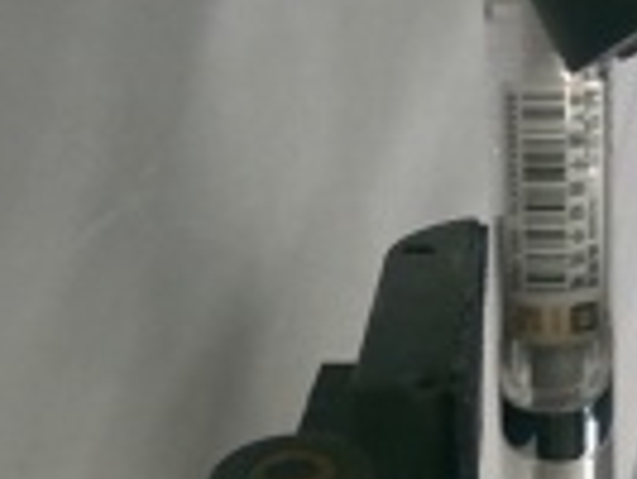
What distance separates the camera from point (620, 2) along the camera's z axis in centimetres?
6.6

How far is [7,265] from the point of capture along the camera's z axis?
98mm

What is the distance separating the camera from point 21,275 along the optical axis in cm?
10.0

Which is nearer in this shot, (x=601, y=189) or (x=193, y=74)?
(x=601, y=189)

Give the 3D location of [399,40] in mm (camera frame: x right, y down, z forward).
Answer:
(11, -25, 132)

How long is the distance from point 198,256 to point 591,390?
4.5 cm

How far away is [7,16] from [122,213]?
2.1cm

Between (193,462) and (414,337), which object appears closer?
(414,337)

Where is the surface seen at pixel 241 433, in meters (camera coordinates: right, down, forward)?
(-0.008, 0.022, 0.122)

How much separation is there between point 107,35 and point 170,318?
3.0 centimetres

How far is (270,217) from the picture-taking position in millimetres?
120

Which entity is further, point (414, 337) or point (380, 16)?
point (380, 16)

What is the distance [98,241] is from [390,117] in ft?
0.145

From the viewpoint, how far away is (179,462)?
116 mm

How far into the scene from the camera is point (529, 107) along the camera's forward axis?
3.23 inches

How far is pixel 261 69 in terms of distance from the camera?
116 mm

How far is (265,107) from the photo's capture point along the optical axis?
11.7 cm
